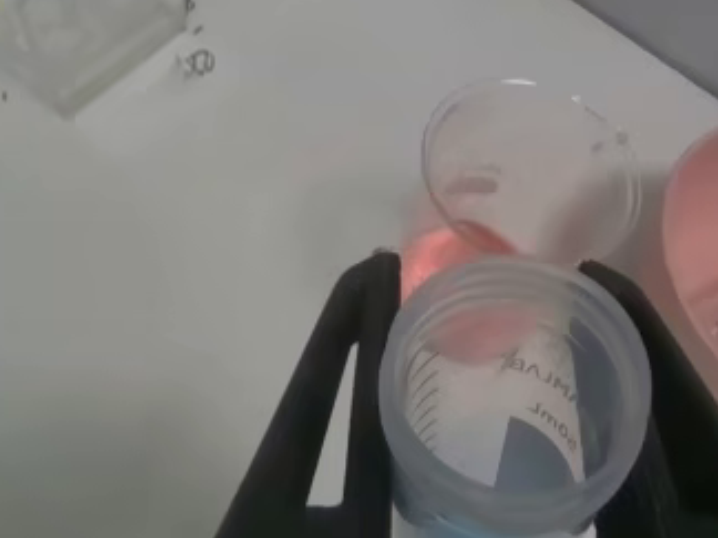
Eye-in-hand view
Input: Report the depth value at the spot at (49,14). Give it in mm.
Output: About 327 mm
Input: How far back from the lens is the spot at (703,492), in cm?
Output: About 7.8 cm
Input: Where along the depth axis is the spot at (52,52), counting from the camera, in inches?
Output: About 13.3 in
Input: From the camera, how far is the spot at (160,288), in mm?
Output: About 323 mm
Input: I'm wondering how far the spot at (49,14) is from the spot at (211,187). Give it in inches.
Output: About 3.8 in
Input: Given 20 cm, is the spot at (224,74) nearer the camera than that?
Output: No
